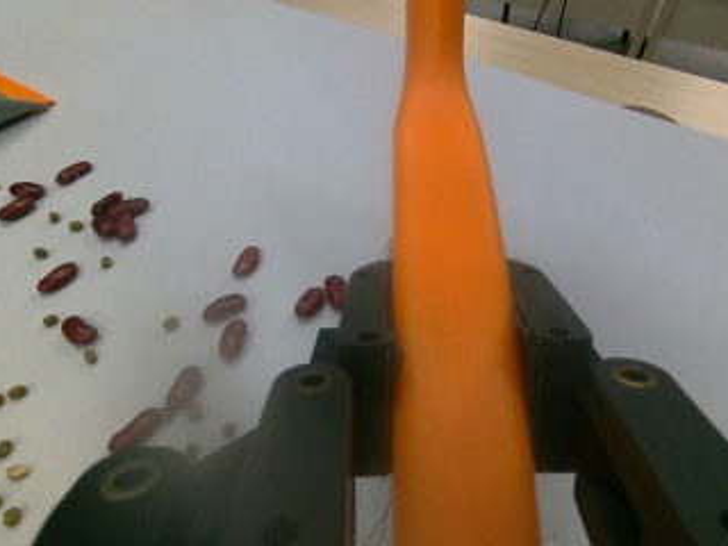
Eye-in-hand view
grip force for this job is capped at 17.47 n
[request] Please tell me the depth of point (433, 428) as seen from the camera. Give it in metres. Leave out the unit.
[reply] 0.072
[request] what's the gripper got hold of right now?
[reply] a long orange handle
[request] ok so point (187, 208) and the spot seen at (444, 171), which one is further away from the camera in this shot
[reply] point (187, 208)
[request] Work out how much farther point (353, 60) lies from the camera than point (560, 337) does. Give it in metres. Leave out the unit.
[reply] 0.238
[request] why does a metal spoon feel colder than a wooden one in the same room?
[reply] metal conducts heat away from your hand faster than wood does.
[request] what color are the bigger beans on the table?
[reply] they're a dark reddish brown.
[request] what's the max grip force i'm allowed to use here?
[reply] 17.47 n
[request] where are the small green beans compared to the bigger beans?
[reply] the small green ones are scattered among and next to the bigger beans on the table.
